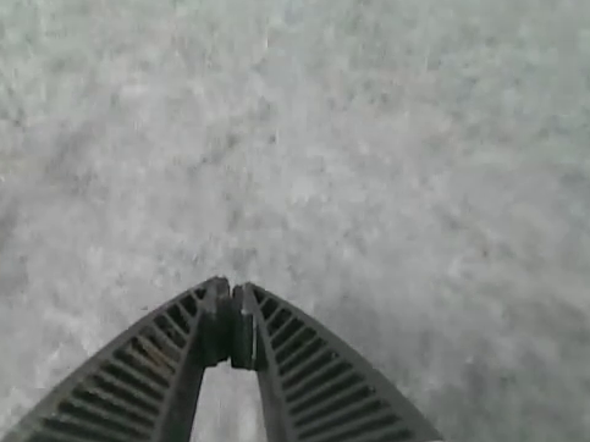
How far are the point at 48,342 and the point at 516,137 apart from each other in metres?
0.196

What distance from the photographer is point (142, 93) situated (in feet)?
0.769

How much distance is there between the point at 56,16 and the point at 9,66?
0.113 feet

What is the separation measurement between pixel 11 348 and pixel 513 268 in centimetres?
17.8

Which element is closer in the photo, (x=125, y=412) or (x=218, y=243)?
(x=125, y=412)

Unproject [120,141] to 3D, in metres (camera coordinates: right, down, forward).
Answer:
(-0.072, -0.033, 0.223)

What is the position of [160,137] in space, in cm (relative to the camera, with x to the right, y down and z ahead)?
(-5.6, -3.5, 22.4)

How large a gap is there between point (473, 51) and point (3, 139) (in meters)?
0.208

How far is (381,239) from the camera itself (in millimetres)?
211

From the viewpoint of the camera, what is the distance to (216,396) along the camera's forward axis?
182 mm

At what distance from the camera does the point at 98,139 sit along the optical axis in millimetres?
222

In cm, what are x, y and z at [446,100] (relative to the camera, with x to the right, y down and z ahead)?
(6.5, -5.2, 24.1)

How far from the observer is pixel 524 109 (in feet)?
0.790

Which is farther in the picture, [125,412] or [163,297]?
[163,297]

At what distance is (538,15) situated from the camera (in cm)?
26.6

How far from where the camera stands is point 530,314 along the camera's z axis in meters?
0.203

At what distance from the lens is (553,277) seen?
20.9 cm

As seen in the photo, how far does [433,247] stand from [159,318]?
0.409ft

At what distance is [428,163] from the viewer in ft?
0.745

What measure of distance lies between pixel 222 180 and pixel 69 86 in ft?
0.274
